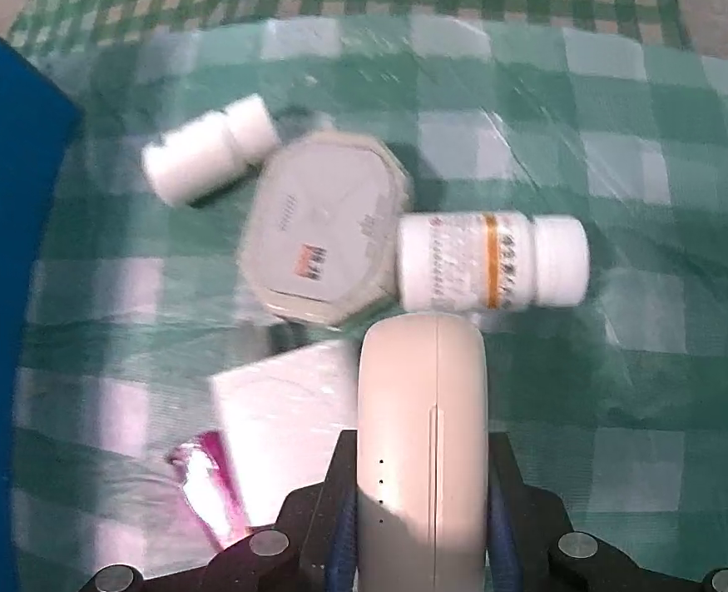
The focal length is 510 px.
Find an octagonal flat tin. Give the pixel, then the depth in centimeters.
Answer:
(324,231), 16.6 centimeters

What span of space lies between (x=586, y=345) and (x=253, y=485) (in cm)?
12.0

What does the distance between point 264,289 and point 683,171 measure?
16.4 centimetres

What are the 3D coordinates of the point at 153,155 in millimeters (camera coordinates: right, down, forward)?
(-79, -52, 176)

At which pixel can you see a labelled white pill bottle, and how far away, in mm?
[494, 261], 145 mm

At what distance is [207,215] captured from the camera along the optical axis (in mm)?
198

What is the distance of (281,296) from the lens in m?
0.165

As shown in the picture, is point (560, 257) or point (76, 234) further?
point (76, 234)

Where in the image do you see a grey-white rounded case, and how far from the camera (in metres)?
(423, 480), 0.093 metres

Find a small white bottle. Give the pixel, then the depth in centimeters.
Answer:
(211, 147), 17.6 centimeters

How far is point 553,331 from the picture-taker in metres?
0.168

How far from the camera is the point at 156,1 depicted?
0.681 metres

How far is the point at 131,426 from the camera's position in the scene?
186 millimetres

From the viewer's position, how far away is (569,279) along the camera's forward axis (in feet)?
0.472

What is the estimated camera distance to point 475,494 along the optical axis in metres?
0.094

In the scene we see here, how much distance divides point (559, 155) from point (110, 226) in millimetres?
188

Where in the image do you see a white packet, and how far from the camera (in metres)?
[278,414], 0.151 metres

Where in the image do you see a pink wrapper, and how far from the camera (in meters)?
(207, 485), 0.165 meters

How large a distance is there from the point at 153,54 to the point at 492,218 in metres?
0.188

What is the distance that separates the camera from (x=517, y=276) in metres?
0.145

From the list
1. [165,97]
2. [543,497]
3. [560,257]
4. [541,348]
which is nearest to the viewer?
[543,497]

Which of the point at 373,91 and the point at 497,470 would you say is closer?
the point at 497,470

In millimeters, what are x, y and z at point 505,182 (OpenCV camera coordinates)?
(51, -42, 181)
